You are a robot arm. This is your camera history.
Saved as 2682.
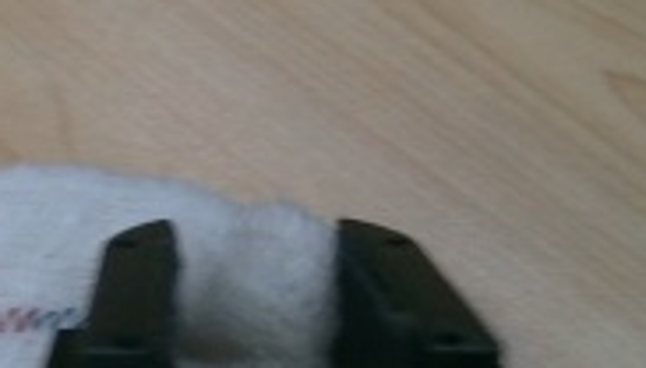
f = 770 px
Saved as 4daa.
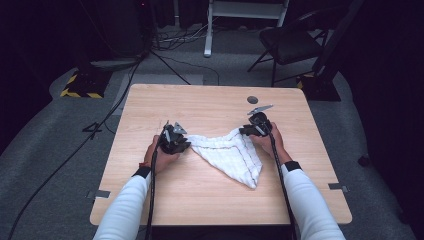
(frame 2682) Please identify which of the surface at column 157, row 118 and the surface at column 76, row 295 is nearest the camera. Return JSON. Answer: {"estimate": "surface at column 76, row 295"}
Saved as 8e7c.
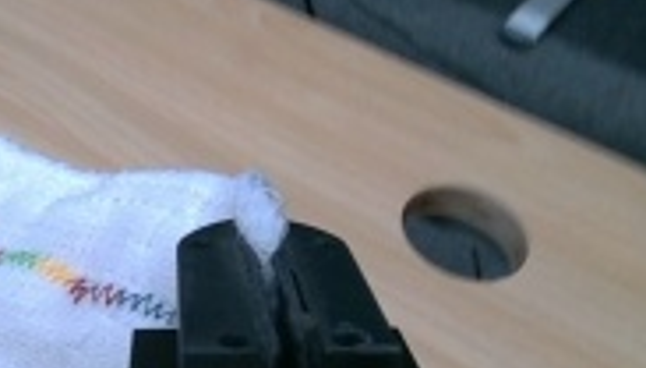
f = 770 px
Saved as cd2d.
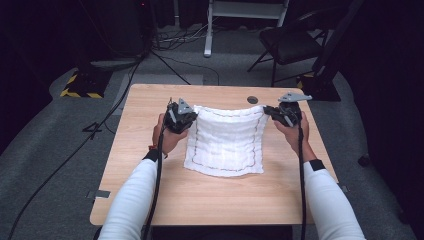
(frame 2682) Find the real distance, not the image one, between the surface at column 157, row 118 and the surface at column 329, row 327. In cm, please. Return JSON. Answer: {"estimate_cm": 5.4}
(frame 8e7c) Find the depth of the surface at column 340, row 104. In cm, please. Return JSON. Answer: {"estimate_cm": 35.8}
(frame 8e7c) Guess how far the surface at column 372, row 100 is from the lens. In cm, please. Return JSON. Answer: {"estimate_cm": 36.4}
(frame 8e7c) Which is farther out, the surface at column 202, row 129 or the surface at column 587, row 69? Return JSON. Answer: {"estimate": "surface at column 587, row 69"}
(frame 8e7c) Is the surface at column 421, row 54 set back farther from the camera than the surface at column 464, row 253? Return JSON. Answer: {"estimate": true}
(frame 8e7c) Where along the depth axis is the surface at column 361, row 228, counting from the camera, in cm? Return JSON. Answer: {"estimate_cm": 30.7}
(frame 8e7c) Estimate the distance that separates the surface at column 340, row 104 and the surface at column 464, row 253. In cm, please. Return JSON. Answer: {"estimate_cm": 8.8}
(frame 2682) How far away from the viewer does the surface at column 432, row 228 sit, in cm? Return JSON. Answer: {"estimate_cm": 12.3}
